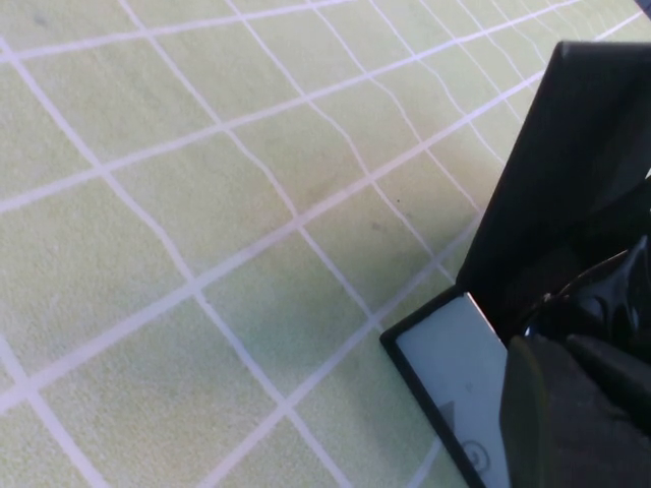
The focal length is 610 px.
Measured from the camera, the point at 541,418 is 8.4 centimeters away.
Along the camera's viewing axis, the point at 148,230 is 16.2 centimeters out.
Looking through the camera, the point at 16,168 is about 15.0 centimeters away.
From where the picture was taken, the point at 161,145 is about 18.0 centimeters away.
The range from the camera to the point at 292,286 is 18.2 centimeters.
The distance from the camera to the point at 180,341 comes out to 15.1 centimeters.
